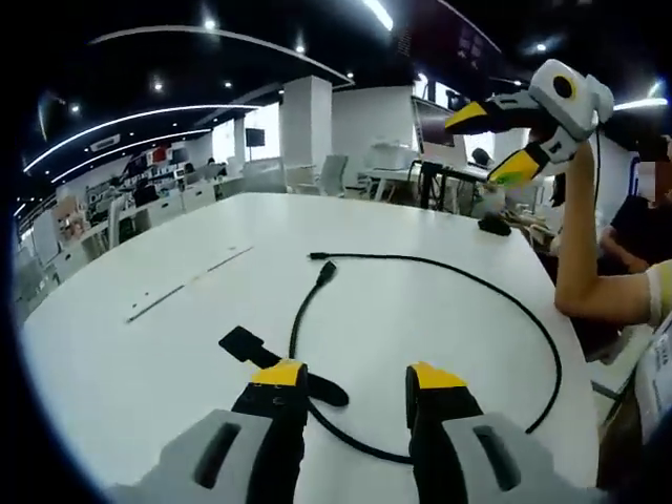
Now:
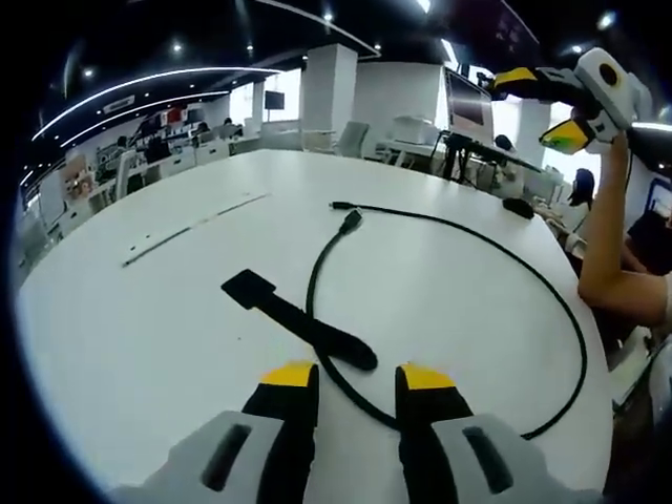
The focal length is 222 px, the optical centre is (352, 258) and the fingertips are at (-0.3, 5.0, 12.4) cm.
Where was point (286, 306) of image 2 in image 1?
[273, 357]
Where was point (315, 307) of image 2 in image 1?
[297, 356]
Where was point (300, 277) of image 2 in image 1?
[284, 331]
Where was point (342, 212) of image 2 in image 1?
[319, 263]
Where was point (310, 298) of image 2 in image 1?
[292, 349]
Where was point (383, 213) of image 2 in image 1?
[360, 258]
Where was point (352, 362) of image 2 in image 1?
[328, 401]
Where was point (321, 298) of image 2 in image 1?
[302, 349]
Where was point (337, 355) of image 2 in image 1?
[315, 396]
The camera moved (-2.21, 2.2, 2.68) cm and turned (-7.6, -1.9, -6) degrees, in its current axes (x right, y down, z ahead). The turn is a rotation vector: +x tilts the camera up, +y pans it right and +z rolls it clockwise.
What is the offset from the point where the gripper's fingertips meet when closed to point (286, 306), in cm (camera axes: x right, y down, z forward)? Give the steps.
Same point in image 1: (273, 357)
Lens distortion: too large to triangulate
Depth by eye ~ 16.6 cm
Right of the camera ~ -5.2 cm
Down from the camera ~ 3.7 cm
From the fingertips = (right, down, depth) - fingertips = (-5.2, 3.7, 16.6) - (-0.3, 5.0, 12.4) = (-4.9, -1.3, 4.2) cm
If I closed now, would that point be between the fingertips? no
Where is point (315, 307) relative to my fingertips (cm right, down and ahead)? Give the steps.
Same point in image 1: (297, 356)
Lens distortion: too large to triangulate
Depth by eye ~ 17.0 cm
Right of the camera = (x - centre x) * depth / focal length = (315 - 352) * 17.0 / 222 = -2.8 cm
Down from the camera = (y - centre y) * depth / focal length = (307 - 258) * 17.0 / 222 = 3.8 cm
From the fingertips = (right, down, depth) - fingertips = (-2.8, 3.8, 17.0) - (-0.3, 5.0, 12.4) = (-2.5, -1.2, 4.6) cm
If I closed now, would that point be between the fingertips? no
